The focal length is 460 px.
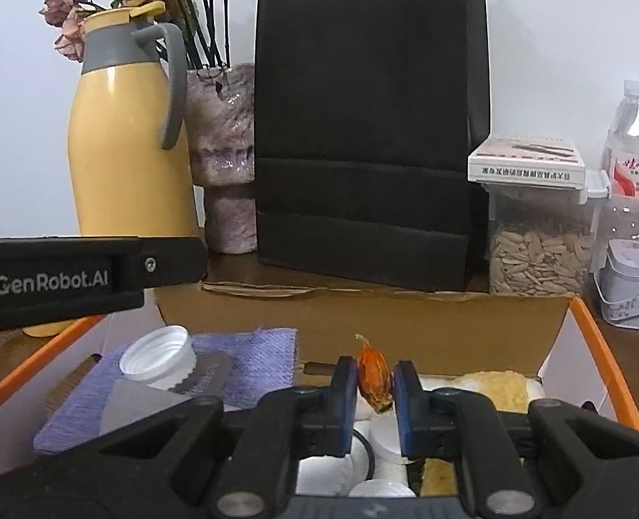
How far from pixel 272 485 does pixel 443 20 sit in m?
0.406

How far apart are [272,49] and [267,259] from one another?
0.246 metres

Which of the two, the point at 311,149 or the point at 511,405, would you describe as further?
the point at 311,149

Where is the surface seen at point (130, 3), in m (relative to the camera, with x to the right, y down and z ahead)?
(-0.221, -0.283, 0.429)

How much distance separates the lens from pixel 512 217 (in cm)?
39.0

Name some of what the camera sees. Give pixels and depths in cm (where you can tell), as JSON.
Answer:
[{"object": "open orange-edged box", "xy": [577, 364], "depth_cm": 23.5}, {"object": "small dried orange bud", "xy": [374, 380], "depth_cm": 13.4}, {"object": "white bottle cap", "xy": [157, 348], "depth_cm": 22.4}, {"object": "purple cloth", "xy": [256, 351], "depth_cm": 23.8}, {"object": "white caps", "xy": [379, 487]}]

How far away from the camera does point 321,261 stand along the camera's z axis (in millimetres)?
516

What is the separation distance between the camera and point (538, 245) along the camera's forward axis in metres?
0.385

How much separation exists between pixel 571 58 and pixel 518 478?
19.35 inches

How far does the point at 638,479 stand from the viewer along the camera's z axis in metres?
0.050

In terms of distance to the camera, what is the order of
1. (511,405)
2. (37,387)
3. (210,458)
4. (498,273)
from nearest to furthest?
(210,458) < (511,405) < (37,387) < (498,273)

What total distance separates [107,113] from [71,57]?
15.5 centimetres

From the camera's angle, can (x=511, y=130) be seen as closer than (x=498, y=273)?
No

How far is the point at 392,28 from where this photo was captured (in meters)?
0.395

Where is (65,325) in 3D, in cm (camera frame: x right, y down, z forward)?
(-26.2, 6.6, 41.7)

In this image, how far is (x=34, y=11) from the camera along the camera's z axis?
2.846 feet

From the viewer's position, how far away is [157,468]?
64 mm

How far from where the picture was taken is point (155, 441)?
0.261 feet
